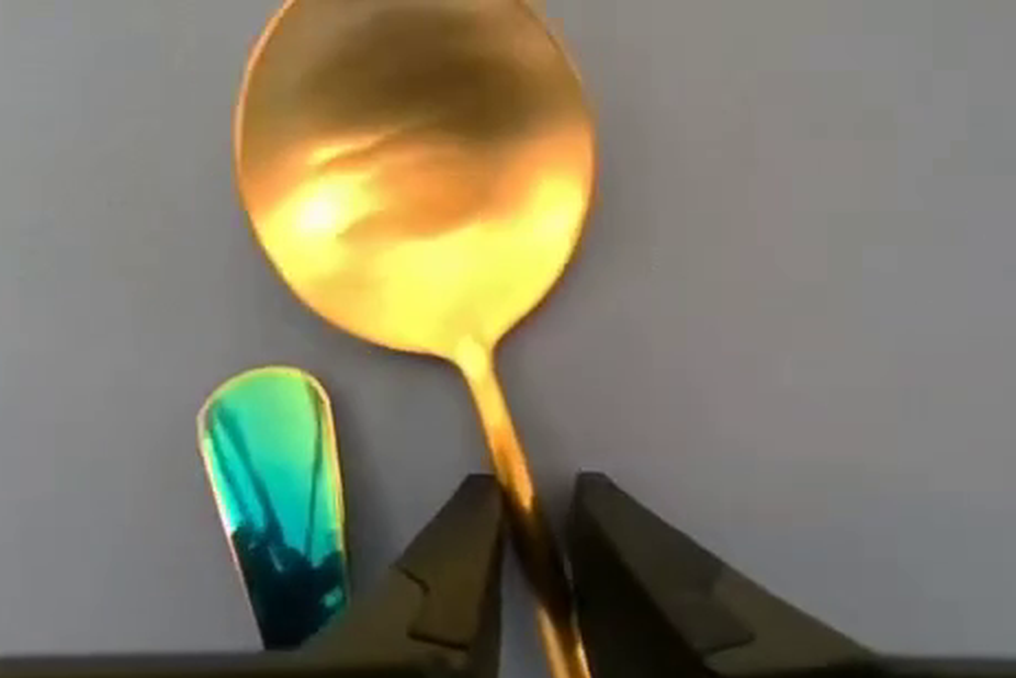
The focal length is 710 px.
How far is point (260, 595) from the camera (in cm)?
10.4
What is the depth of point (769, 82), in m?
0.111
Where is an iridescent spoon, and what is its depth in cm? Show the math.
Pixel: (264, 417)
Opposite edges: (223, 518), (341, 494)
Apparent size = sqrt((341 - 223)**2 + (518 - 494)**2) = 120 px
True size ~ 1.8 cm
Depth = focal length * true size / apparent size = 710 * 1.8 / 120 = 10.7 cm
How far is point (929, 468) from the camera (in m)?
0.108
